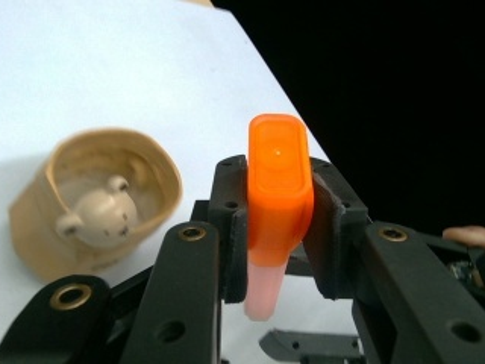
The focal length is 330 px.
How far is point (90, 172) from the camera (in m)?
0.220
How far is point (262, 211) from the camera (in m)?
0.085
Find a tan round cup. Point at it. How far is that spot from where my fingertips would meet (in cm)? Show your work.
Where the fingertips would meet: pixel (279, 187), depth ≈ 11.2 cm
Tan round cup: pixel (156, 172), depth ≈ 21.7 cm
Ahead = object depth - fingertip depth = 21.7 - 11.2 = 10.5 cm
Right of the fingertips ≈ -7.1 cm
Down from the fingertips ≈ -0.9 cm
Total distance = sqrt(ahead^2 + right^2 + down^2) = sqrt(10.5^2 + (-7.1)^2 + (-0.9)^2) = 12.7 cm
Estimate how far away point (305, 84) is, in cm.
96.7
